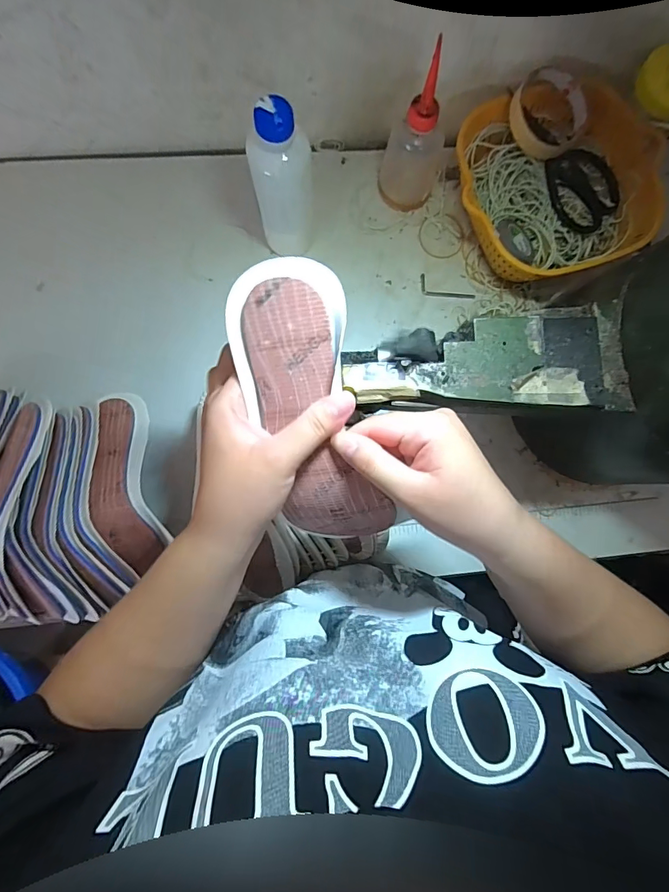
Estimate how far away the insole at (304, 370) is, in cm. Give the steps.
Edge pixels: (274, 257), (340, 537)
True size: about 19.2 cm
Apparent size = sqrt((340 - 274)^2 + (537 - 257)^2) = 288 px
Focal length: about 420 px
Distance from the camera = focal length * true size / apparent size = 420 * 19.2 / 288 = 28.0 cm
